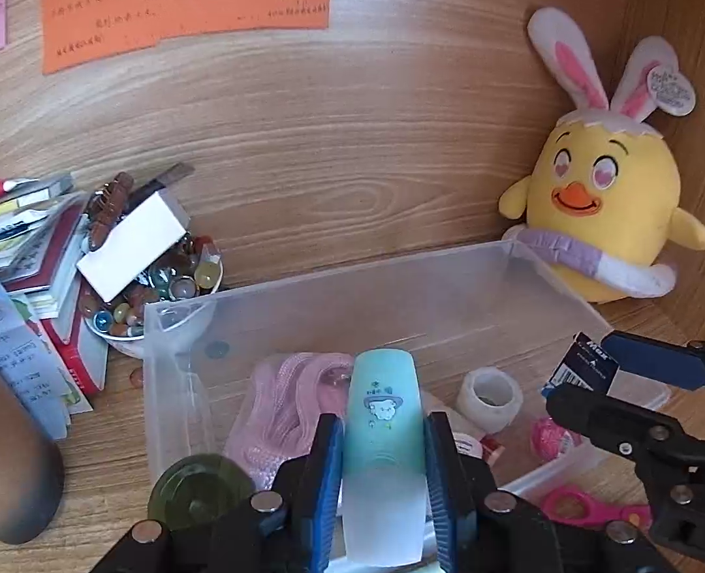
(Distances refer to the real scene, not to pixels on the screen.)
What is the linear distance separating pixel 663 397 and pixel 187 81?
358mm

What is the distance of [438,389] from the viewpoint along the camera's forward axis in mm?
260

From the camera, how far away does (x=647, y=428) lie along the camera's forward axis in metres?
0.10

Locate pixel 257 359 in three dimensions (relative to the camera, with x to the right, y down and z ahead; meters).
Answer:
(-0.064, 0.048, 0.261)

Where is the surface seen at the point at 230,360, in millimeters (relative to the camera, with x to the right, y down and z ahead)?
(-82, 47, 254)

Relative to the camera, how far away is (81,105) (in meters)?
0.22

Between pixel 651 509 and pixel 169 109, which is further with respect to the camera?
pixel 169 109

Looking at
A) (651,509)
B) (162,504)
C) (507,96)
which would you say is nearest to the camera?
(651,509)

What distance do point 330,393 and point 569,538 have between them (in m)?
0.17

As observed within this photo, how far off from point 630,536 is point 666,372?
119mm

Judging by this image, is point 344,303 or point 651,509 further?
point 344,303

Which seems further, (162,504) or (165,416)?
(165,416)

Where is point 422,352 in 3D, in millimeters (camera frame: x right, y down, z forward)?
(51, 48, 286)

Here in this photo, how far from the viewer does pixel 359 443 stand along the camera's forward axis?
0.357ft

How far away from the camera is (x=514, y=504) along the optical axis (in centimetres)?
6.9

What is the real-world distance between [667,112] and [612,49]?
94mm

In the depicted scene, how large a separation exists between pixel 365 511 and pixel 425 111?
1.009 feet

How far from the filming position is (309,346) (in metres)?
0.27

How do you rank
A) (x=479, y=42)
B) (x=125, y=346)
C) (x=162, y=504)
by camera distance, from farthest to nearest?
(x=479, y=42) > (x=125, y=346) > (x=162, y=504)

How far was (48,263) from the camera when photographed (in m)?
0.18

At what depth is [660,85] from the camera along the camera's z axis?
0.25 meters

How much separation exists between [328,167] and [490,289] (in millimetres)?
162

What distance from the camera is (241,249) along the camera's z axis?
0.33 m
